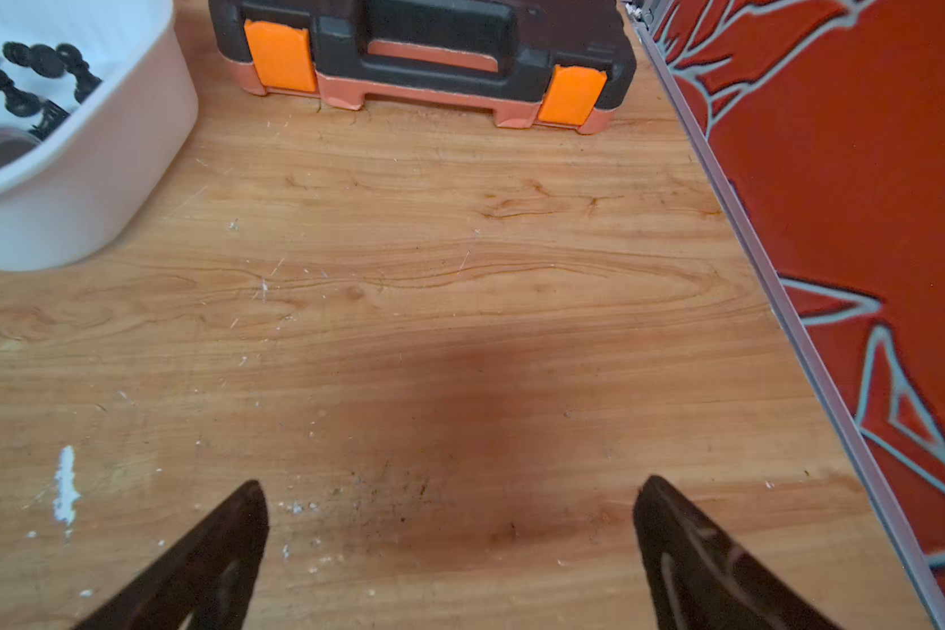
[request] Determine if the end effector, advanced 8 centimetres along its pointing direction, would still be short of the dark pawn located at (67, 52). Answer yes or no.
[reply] Yes
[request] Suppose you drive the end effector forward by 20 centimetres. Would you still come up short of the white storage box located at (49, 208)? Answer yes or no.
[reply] No
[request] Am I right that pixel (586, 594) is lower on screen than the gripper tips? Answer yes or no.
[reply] Yes.
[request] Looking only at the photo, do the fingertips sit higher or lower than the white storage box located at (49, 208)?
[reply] The fingertips are lower in the photo.
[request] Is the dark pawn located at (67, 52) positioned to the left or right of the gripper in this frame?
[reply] My answer: left.
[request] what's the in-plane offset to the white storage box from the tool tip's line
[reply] Move the gripper 17.3 centimetres to the left and 4.1 centimetres up.
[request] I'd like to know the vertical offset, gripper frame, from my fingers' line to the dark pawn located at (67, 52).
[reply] The dark pawn located at (67, 52) is 10.0 centimetres up.
